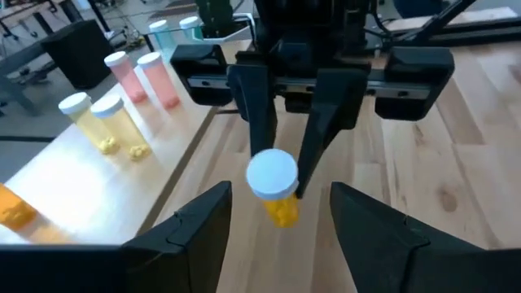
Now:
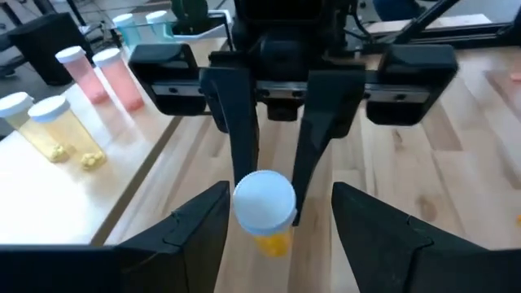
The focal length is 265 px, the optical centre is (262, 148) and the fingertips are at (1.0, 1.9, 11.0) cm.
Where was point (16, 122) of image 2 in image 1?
[76, 119]
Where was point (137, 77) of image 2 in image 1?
[177, 73]
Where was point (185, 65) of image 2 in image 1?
[216, 62]
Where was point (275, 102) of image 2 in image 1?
[292, 96]
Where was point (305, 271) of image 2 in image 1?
[330, 254]
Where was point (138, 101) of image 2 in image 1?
[175, 99]
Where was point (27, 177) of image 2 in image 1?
[84, 167]
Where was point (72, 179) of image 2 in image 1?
[122, 168]
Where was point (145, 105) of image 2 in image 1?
[180, 103]
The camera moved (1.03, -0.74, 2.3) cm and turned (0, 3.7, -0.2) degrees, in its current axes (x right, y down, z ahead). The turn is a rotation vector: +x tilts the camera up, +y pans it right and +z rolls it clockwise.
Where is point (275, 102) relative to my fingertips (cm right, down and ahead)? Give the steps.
Same point in image 1: (292, 96)
Lens distortion: small
Corrected for the turn = (292, 96) rotated by (0, -3.7, 0.2) degrees = (275, 96)
Parallax in y = 96 - 102 = -6 px, too small to triangulate
Depth: about 18.2 cm
Right of the camera = (x - centre x) * depth / focal length = (275 - 262) * 18.2 / 265 = 0.9 cm
Down from the camera = (y - centre y) * depth / focal length = (102 - 148) * 18.2 / 265 = -3.2 cm
From the fingertips = (right, down, depth) - fingertips = (0.9, -3.2, 18.2) - (1.0, 1.9, 11.0) = (-0.1, -5.1, 7.2) cm
Between the fingers? no
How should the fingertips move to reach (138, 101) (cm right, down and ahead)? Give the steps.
Same point in image 1: (175, 99)
Lens distortion: small
Corrected for the turn = (175, 99) rotated by (0, -3.7, 0.2) degrees = (156, 97)
Parallax in x = 156 - 138 = 18 px
Pixels from centre = 156 - 262 = -106 px
Depth = (focal length * move right - pixels from centre * move ahead) / parallax = (265 * 1.03 - (-106) * 2.3) / 18 = (272.95 - (-243.8)) / 18 = 516.75 / 18 = 28.7 cm
Right of the camera = (x - centre x) * depth / focal length = (138 - 262) * 28.7 / 265 = -13.4 cm
Down from the camera = (y - centre y) * depth / focal length = (101 - 148) * 28.7 / 265 = -5.1 cm
From the fingertips = (right, down, depth) - fingertips = (-13.4, -5.1, 28.7) - (1.0, 1.9, 11.0) = (-14.4, -7.0, 17.7) cm
Between the fingers? no
